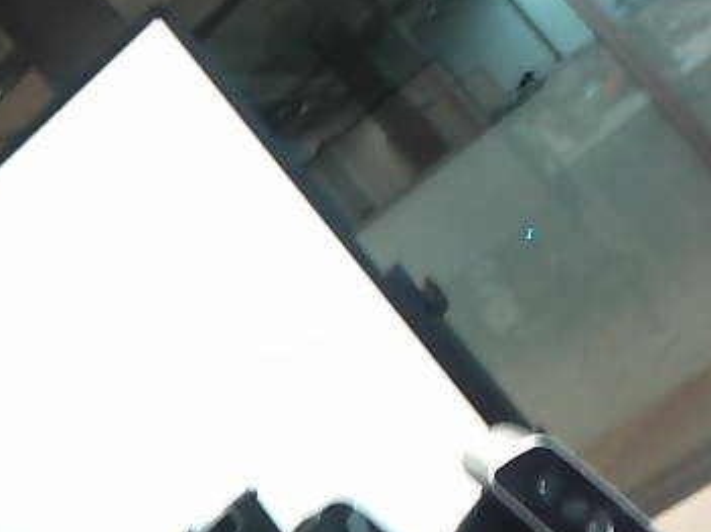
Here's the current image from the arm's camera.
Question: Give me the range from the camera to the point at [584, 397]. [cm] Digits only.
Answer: 292.1

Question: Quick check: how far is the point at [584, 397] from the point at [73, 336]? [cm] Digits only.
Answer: 210.4

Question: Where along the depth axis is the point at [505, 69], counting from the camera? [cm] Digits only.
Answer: 288.4

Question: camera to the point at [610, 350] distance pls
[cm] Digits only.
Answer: 289.1

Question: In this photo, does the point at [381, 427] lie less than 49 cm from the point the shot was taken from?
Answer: No

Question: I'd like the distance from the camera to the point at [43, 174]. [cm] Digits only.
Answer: 110.4

